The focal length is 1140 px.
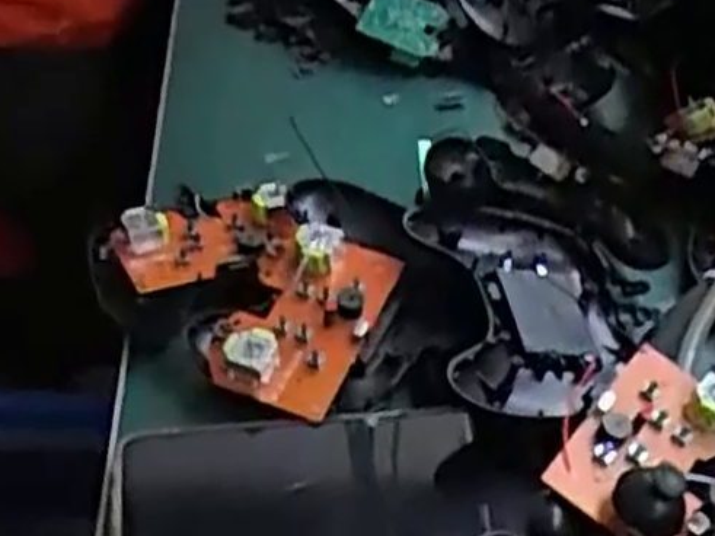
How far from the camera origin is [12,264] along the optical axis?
1.243 meters

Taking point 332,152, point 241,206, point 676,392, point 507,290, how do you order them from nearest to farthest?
point 676,392, point 507,290, point 241,206, point 332,152

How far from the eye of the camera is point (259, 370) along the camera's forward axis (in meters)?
0.475

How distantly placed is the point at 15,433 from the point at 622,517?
73.9 cm

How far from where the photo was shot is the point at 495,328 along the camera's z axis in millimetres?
483

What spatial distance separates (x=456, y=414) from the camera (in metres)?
0.477

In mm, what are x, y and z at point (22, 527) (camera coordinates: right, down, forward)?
(-304, 236, 1070)

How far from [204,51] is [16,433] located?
0.396 metres

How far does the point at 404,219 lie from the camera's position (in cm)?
51.8

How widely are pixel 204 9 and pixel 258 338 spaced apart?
1.661 feet

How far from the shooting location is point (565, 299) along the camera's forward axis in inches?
20.48

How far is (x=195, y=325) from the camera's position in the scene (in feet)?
1.681

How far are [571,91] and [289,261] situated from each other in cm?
33.6

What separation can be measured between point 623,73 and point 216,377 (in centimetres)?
41.4

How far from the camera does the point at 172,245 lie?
55.8cm

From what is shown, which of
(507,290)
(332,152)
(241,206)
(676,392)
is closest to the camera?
(676,392)

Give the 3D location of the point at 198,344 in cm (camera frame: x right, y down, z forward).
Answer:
(-6.9, 3.3, 50.3)

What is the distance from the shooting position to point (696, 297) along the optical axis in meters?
0.519

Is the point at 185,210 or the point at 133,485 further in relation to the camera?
the point at 185,210

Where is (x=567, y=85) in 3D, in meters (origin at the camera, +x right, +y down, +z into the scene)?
(0.146, -0.127, 0.785)

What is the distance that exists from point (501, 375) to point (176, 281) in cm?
16.8

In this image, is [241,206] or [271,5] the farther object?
[271,5]
